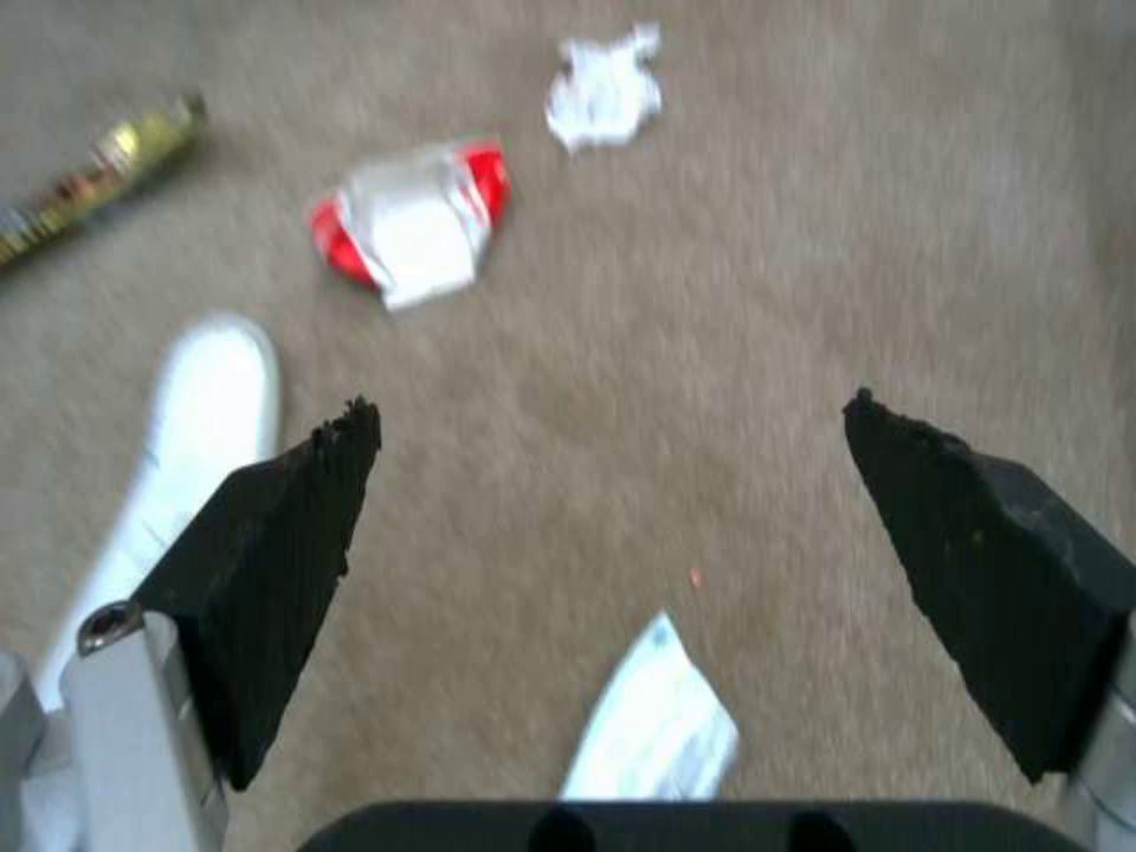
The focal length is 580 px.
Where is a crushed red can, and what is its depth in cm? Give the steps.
Position in the image: (408, 223)
Edges: (319, 253), (505, 202)
Span in the image = sqrt((505 - 319)^2 + (253 - 202)^2) = 193 px
Actual span: about 13.8 cm
Depth = focal length * actual span / span in the image = 580 * 13.8 / 193 = 41.5 cm
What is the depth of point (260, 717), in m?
0.080
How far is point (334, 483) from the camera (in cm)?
10.1
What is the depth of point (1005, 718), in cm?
8.4
